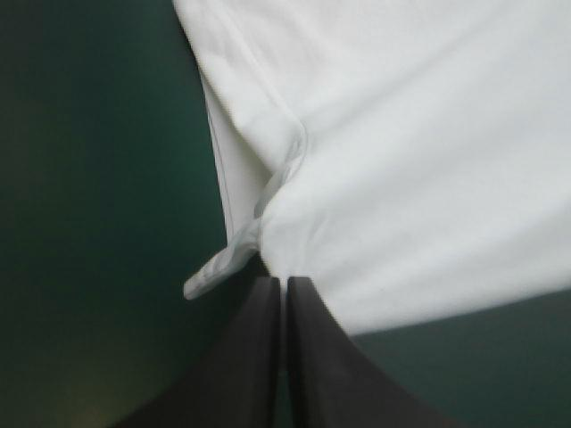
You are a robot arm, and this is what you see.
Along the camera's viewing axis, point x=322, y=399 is 6.5 centimeters out.
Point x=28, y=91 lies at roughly 27.8 centimeters from the camera.
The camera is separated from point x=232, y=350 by 8.0 centimeters.
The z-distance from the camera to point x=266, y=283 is 11.1 centimeters.
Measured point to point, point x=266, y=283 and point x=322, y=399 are 4.8 centimeters apart.
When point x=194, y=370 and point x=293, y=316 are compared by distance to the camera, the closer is point x=194, y=370.
